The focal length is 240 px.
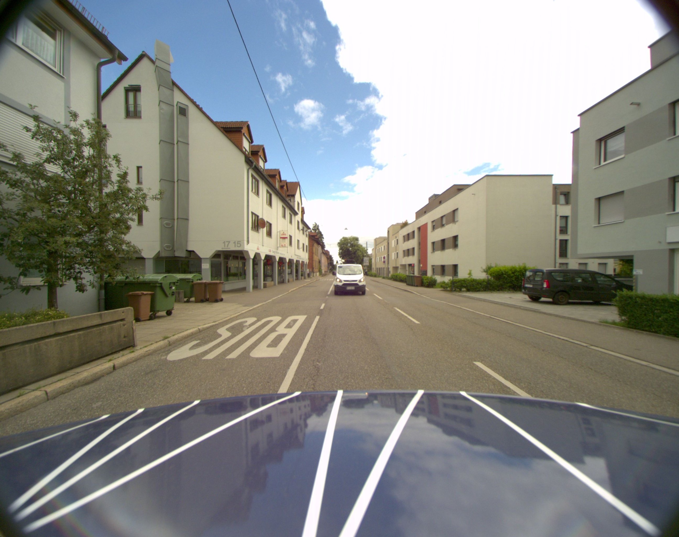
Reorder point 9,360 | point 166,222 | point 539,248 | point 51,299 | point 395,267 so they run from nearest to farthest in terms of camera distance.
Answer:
point 9,360 → point 51,299 → point 166,222 → point 539,248 → point 395,267

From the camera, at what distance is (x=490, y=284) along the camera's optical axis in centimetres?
1621

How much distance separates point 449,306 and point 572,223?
9.29m

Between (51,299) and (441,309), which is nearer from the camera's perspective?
(51,299)

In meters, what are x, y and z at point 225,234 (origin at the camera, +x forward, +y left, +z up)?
(15.88, 7.71, 2.42)

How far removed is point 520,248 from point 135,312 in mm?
24673

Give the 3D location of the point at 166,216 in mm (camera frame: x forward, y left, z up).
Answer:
(15590, 11420, 3550)

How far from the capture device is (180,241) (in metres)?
15.6

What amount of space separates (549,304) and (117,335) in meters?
15.8

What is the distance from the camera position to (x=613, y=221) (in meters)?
10.8

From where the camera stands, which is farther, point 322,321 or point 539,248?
point 539,248

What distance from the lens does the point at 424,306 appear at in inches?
449

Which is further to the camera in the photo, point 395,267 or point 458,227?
point 395,267

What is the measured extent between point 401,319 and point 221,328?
5826 millimetres

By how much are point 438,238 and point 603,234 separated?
18.8 metres

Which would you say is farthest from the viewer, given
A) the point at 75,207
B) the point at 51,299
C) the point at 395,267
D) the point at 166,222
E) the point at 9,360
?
the point at 395,267

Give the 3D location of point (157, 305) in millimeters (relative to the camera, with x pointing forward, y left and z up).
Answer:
(7543, 5812, -1098)

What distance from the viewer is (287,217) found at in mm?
27824

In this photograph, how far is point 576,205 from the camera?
529 inches

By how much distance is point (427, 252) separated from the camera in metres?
33.5

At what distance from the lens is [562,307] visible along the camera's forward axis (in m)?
10.4

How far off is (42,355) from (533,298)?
15.5 meters

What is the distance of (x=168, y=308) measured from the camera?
799 cm
